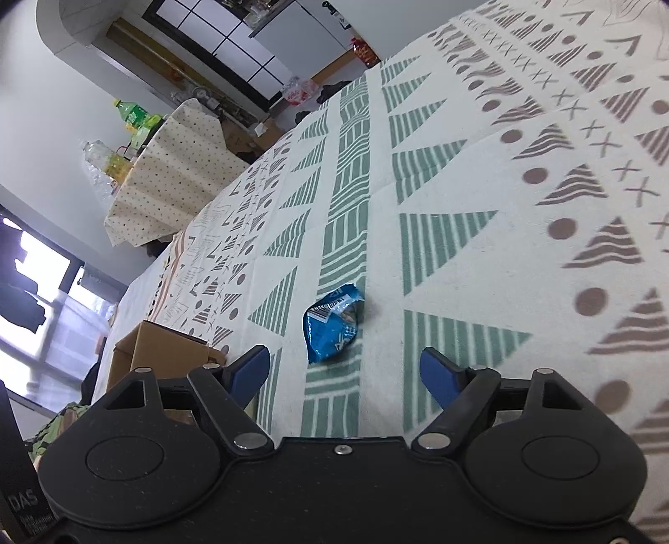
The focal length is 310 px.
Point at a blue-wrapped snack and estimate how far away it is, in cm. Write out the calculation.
Pixel: (330, 322)
Opposite edges: (319, 300), (345, 346)
Size in pixels = sqrt((345 - 319)^2 + (346 - 300)^2) = 53 px
Physical size ≈ 3.4 cm
Distance from the camera = focal length * physical size / size in pixels = 310 * 3.4 / 53 = 19.9 cm
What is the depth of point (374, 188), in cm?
27.1
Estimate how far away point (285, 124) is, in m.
2.230
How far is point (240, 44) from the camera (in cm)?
235.3
